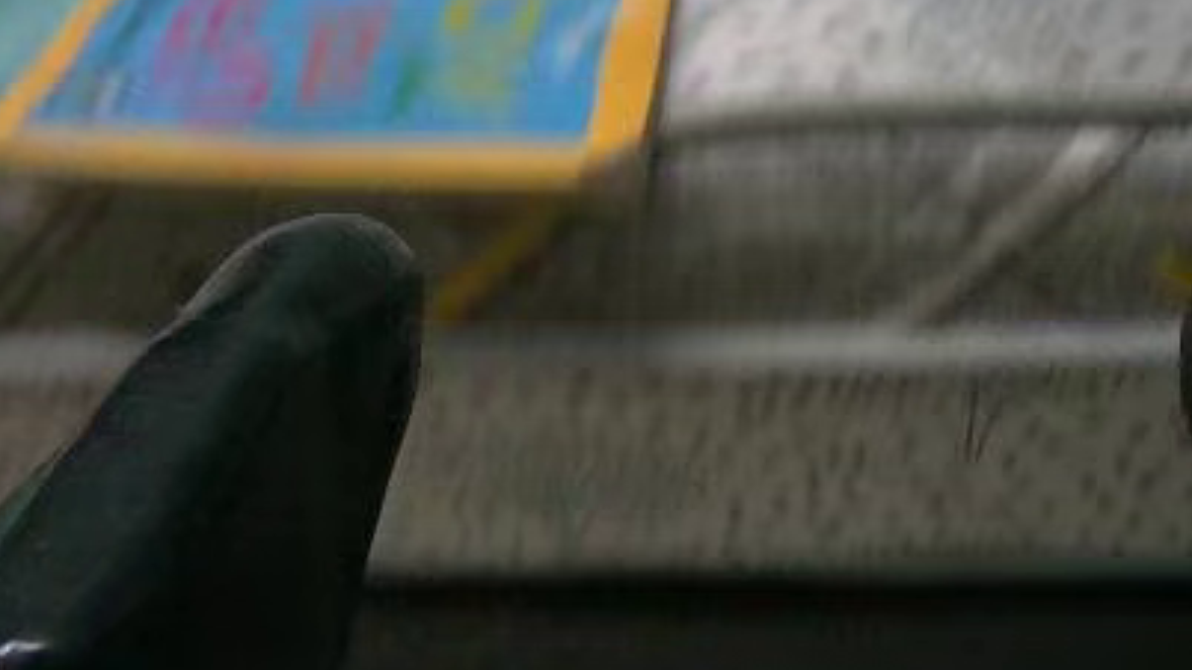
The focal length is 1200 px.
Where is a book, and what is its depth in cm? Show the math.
Pixel: (348, 28)
Edge pixels: (67, 23), (666, 40)
Size in the image = sqrt((666 - 67)^2 + (40 - 23)^2) = 599 px
Actual size: about 19.0 cm
Distance from the camera = focal length * actual size / size in the image = 1200 * 19.0 / 599 = 38.1 cm
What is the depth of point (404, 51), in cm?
36.4
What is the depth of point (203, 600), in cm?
6.2
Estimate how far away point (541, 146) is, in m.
0.33
